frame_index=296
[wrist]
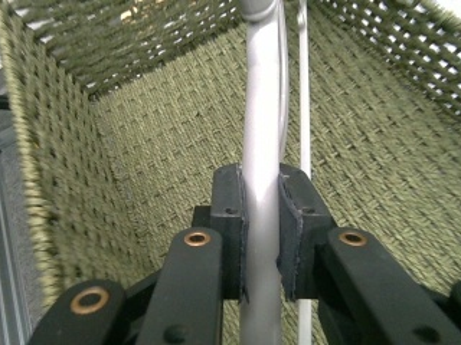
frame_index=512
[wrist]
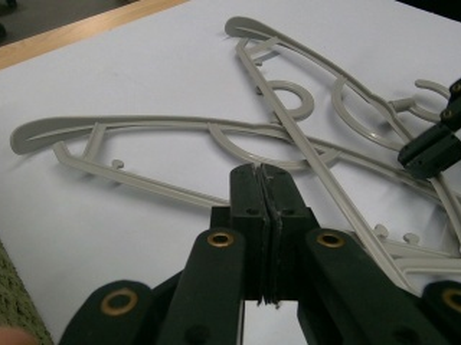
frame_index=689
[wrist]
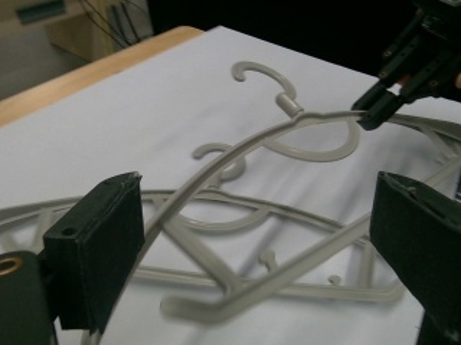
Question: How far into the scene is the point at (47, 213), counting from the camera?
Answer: Close to 28.8 centimeters.

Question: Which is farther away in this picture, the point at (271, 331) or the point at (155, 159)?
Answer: Looks like the point at (155, 159).

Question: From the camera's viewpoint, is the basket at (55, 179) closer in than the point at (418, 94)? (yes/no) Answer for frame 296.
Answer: Yes.

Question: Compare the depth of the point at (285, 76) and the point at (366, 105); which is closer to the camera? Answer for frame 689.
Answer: The point at (366, 105) is closest.

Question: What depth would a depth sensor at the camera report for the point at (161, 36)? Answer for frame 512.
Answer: Roughly 40.8 centimeters from the viewpoint.

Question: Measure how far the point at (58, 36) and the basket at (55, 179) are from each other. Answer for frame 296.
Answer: The distance is about 16.3 centimeters.

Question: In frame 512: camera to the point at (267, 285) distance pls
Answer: It's about 8.4 centimeters away.

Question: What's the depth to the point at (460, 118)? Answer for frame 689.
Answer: Depth: 45.4 centimeters.

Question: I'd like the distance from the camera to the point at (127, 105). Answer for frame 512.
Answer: Its depth is about 31.9 centimeters.

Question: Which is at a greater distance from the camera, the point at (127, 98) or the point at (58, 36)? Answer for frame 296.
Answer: The point at (127, 98) is the farther one.

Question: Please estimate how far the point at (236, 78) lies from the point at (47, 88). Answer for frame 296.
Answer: Roughly 15.5 centimeters.

